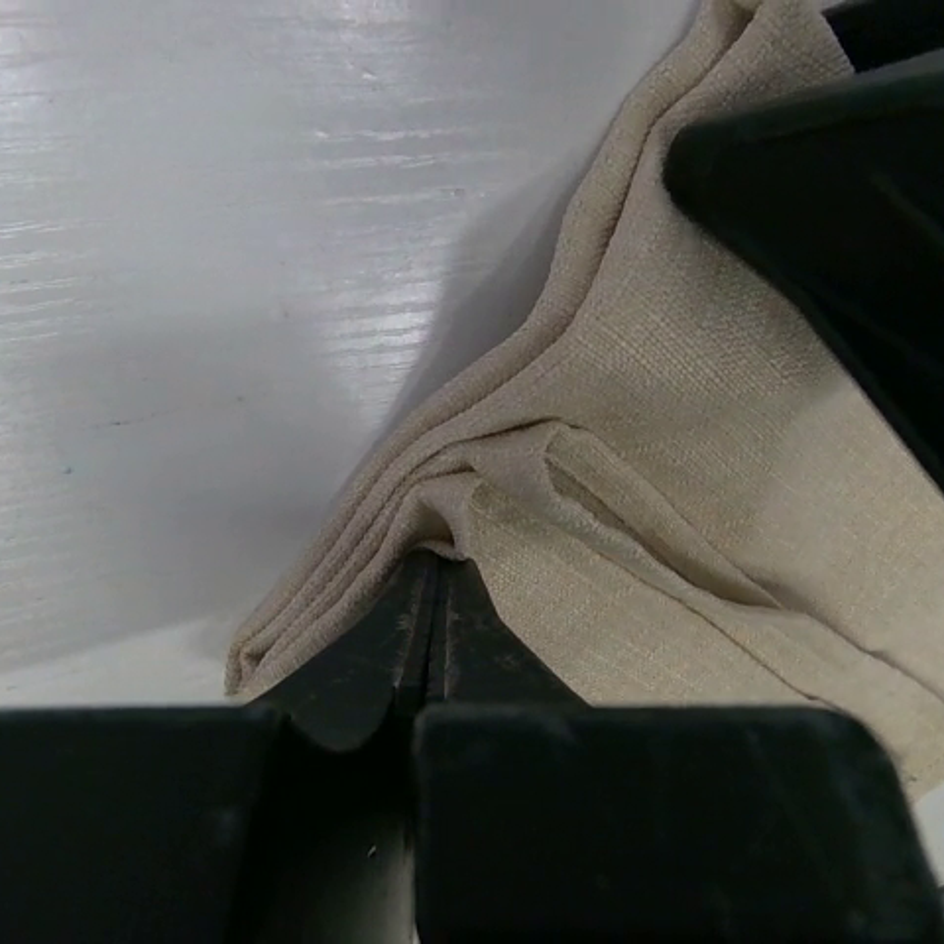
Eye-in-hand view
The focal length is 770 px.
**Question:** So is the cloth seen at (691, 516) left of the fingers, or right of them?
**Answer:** right

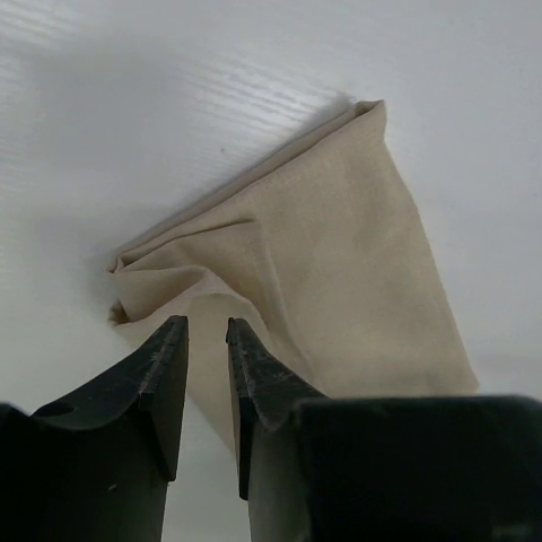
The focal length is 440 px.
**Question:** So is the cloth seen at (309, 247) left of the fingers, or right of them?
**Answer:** right

